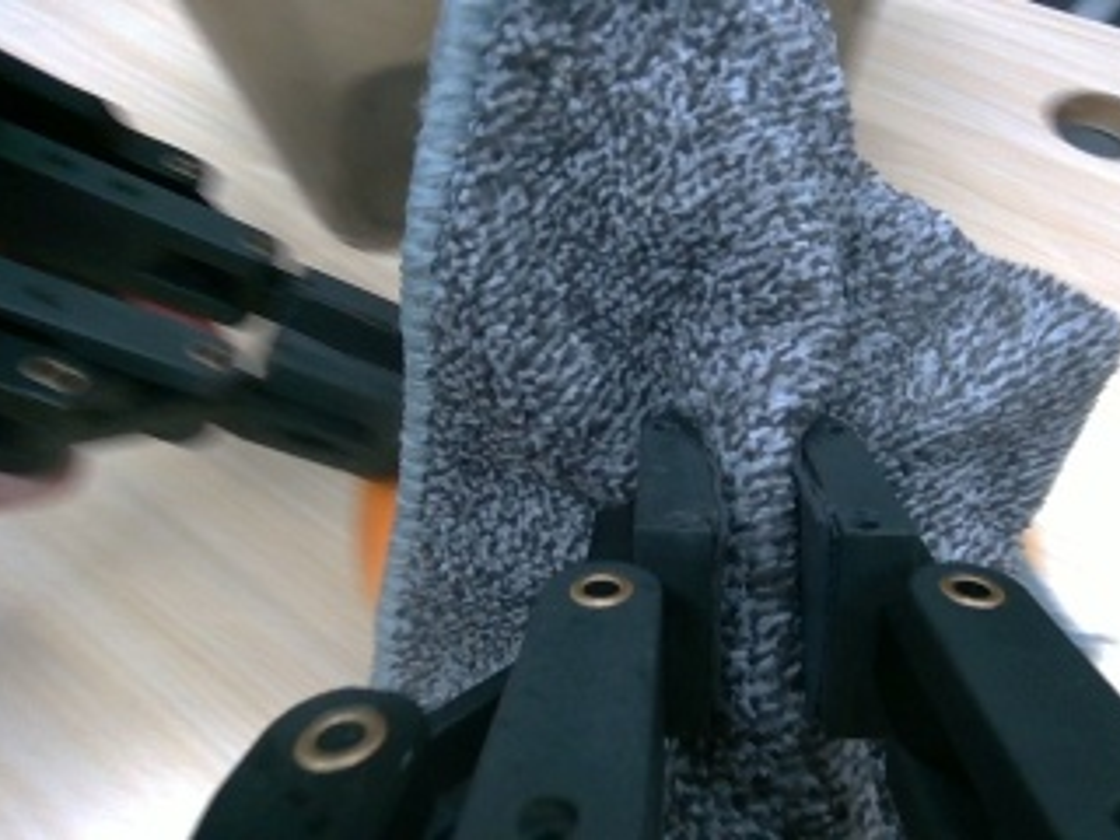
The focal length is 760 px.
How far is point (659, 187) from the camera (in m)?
0.097
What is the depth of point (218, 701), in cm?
19.5
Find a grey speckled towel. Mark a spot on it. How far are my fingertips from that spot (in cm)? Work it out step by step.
Where the fingertips would meet: at (734, 463), depth: about 11.2 cm
Grey speckled towel: at (666, 257), depth: about 9.9 cm
Ahead = object depth - fingertip depth = 9.9 - 11.2 = -1.3 cm
Right of the fingertips: about -1.0 cm
Down from the fingertips: about -2.8 cm
Distance = sqrt(ahead^2 + right^2 + down^2) = sqrt((-1.3)^2 + (-1.0)^2 + (-2.8)^2) = 3.2 cm
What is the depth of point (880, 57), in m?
0.359
